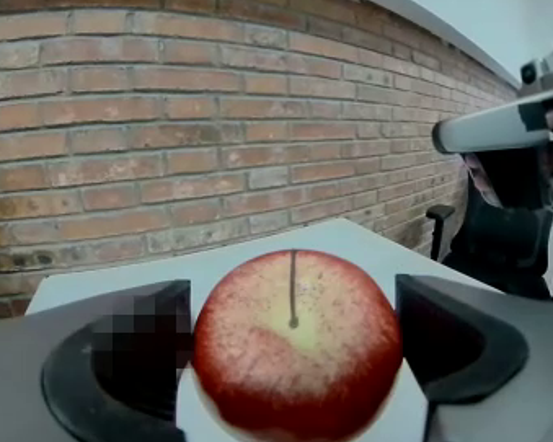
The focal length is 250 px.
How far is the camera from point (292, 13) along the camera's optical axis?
18.58 inches

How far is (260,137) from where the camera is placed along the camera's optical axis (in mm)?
560

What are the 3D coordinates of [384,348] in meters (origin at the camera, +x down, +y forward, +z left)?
(0.049, 0.086, -0.039)

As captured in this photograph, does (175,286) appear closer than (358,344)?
No

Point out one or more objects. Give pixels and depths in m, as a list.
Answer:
- apple (296, 348): 0.084 m

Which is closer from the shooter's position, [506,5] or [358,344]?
[358,344]

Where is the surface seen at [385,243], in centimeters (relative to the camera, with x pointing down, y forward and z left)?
(6.5, 59.9, -27.6)

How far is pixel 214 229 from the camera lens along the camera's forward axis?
58.8cm

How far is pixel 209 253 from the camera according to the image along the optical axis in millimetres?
583

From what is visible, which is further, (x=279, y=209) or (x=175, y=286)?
(x=279, y=209)

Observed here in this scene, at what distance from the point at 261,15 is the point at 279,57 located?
111mm

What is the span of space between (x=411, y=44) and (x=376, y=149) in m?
0.450

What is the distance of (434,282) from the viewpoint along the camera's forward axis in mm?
88

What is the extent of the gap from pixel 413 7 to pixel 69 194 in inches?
40.11

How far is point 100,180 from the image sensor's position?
1.430 ft

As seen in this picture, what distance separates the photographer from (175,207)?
0.528 metres

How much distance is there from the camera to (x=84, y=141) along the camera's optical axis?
396mm

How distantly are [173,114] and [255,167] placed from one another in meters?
0.221
